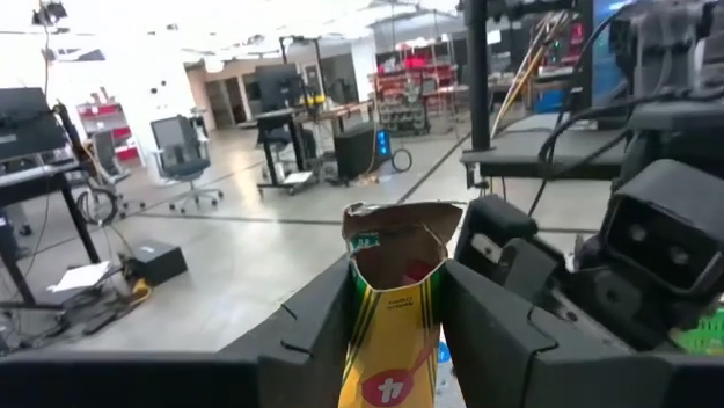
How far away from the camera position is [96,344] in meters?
2.299

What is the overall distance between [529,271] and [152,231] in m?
4.679

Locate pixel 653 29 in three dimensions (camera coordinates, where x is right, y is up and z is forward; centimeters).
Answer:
(26.6, 15.9, 33.9)

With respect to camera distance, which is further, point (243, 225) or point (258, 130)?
point (258, 130)

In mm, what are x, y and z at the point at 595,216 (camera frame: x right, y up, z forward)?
(1752, -91, 2786)

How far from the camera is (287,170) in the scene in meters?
5.317

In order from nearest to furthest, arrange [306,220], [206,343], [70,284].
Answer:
[206,343]
[70,284]
[306,220]

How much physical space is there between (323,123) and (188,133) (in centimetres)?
186.5

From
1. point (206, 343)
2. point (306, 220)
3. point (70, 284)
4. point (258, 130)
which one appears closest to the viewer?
point (206, 343)

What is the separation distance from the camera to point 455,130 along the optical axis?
6.320 meters

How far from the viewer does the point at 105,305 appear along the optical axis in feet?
8.787

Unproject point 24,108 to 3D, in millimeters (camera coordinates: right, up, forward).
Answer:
(-2154, 611, 2382)

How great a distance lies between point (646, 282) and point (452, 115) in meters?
6.417

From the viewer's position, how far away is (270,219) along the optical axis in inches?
155.75

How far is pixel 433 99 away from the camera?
20.233 feet

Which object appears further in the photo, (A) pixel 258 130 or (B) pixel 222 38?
(B) pixel 222 38

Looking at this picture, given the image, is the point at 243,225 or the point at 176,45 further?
the point at 176,45

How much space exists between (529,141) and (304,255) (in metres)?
2.284

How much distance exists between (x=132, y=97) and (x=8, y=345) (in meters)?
4.168

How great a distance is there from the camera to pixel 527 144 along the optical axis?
1014 millimetres

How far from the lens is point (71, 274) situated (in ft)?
9.618

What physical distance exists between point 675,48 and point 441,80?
20.076 ft

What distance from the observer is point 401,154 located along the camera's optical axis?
17.808 feet
